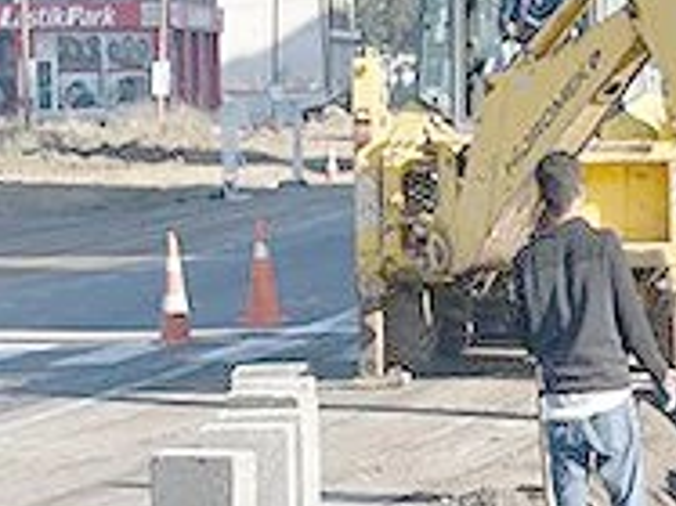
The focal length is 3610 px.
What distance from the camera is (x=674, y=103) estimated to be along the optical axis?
19.6m

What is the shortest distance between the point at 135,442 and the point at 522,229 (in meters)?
3.48

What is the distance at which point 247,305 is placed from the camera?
31746 millimetres

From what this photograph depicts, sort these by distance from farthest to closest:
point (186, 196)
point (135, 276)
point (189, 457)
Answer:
point (186, 196), point (135, 276), point (189, 457)

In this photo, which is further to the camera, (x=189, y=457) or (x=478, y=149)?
(x=478, y=149)

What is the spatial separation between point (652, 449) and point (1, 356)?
8702mm

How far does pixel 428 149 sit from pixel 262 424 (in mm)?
11475

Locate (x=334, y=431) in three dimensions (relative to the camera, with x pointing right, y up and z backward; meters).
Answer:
(-0.02, -1.05, -21.18)

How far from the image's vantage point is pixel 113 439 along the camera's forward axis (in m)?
21.0

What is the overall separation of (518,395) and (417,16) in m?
3.13

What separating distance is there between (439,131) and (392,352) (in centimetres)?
153

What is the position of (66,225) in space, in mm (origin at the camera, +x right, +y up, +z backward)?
(-3997, 401, -53850)

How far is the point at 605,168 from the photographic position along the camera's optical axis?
2296cm

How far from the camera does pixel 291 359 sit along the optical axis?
26566mm

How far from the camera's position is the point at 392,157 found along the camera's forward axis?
23818 millimetres

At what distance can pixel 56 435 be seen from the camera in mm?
21263

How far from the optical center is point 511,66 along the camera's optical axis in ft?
72.3

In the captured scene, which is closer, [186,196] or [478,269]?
[478,269]

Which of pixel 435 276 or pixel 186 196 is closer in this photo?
pixel 435 276

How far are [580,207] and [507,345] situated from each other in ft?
37.0

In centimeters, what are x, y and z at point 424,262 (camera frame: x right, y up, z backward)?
(57, -6, -2374)

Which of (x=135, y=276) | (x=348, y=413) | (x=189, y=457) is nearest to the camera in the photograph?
(x=189, y=457)

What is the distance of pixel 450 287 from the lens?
24050mm
